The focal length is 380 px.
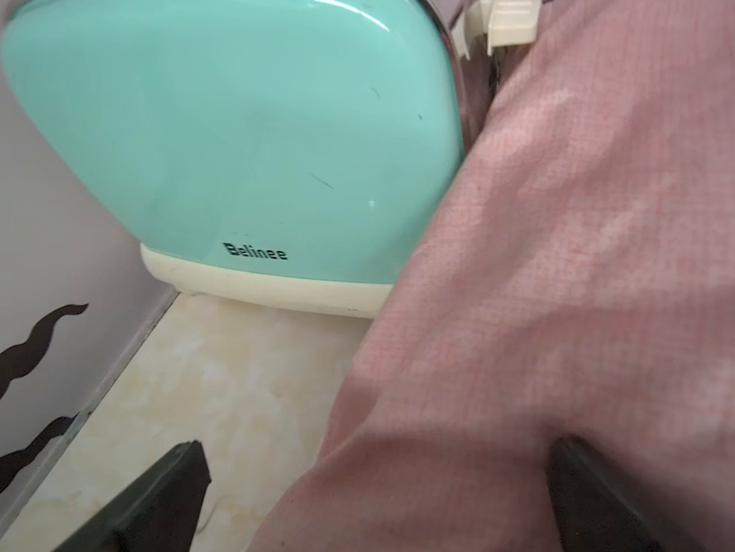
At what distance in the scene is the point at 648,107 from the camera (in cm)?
11.1

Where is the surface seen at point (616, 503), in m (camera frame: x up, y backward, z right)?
(-0.039, -0.071, 0.047)

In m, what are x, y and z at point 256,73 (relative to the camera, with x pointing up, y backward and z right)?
(0.070, -0.135, -0.041)

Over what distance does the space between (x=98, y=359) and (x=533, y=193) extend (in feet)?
1.052

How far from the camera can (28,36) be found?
0.530 feet

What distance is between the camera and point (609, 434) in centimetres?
8.5

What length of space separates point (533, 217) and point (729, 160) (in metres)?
0.047

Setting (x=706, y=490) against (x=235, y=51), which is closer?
(x=706, y=490)

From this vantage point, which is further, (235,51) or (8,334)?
(8,334)

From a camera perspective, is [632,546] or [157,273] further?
[157,273]

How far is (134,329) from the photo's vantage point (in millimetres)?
298

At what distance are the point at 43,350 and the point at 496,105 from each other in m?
0.355

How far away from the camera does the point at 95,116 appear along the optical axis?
0.178 m

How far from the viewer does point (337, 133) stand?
5.58 inches

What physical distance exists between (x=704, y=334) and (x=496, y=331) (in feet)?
0.145

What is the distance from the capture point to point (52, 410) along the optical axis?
0.278 metres

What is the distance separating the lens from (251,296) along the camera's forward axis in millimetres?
247

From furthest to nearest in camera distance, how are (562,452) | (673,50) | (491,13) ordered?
(491,13) > (673,50) > (562,452)

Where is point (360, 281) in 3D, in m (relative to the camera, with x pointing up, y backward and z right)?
(-0.002, -0.202, -0.003)

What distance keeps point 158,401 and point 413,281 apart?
0.717 feet

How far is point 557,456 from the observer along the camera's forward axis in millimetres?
93

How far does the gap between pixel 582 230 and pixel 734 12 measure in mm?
86

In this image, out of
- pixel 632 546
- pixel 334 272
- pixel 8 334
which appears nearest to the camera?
pixel 632 546
